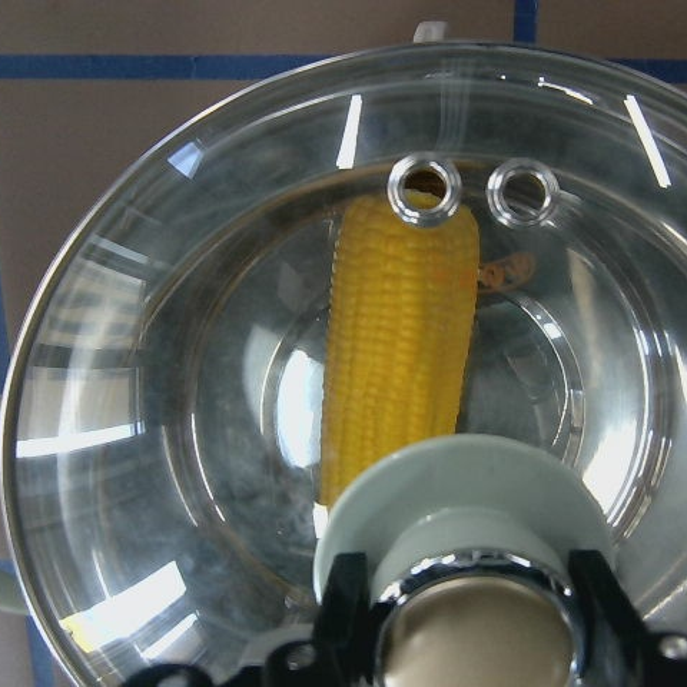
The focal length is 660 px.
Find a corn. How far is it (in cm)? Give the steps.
Location: (402, 279)
Endpoints: (326, 348), (466, 360)
Apparent size = sqrt((466 - 326)^2 + (360 - 348)^2) = 141 px
Physical size ≈ 4.9 cm
Depth = focal length * physical size / apparent size = 660 * 4.9 / 141 = 22.9 cm
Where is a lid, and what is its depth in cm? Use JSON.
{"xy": [669, 332], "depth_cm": 24.4}
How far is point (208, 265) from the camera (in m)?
0.192
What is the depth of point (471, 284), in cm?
22.4
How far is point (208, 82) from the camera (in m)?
0.285
